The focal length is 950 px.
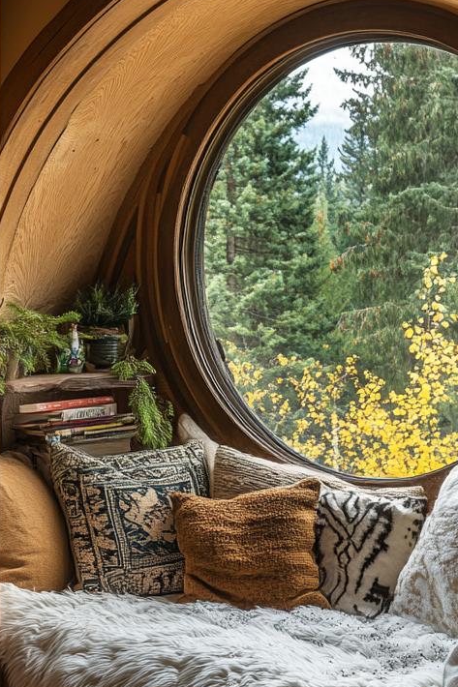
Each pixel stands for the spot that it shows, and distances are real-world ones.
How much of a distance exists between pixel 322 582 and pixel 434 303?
0.98 meters

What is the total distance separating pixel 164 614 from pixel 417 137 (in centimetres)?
168

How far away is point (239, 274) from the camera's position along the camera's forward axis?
3.47 m

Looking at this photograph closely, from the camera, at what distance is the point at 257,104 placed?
3.34m

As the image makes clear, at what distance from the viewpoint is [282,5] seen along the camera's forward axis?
306cm

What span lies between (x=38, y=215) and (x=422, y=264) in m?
1.28

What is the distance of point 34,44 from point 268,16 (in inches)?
30.4

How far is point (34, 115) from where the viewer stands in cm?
293

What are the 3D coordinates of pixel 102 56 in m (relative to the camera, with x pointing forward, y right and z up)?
(2.93, -0.39, 0.88)

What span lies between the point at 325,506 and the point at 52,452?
85cm

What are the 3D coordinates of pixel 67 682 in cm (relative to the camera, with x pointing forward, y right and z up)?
(234, -40, -83)

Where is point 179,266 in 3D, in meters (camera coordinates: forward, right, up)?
(3.41, -0.18, 0.28)

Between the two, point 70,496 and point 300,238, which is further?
point 300,238

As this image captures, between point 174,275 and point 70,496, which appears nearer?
point 70,496

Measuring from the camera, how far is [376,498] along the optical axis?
269cm

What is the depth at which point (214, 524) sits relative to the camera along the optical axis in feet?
8.96

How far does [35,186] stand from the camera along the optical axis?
10.1 feet

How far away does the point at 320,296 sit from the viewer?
10.9 feet

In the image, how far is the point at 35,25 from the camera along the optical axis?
292cm

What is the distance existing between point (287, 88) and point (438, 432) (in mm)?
1281
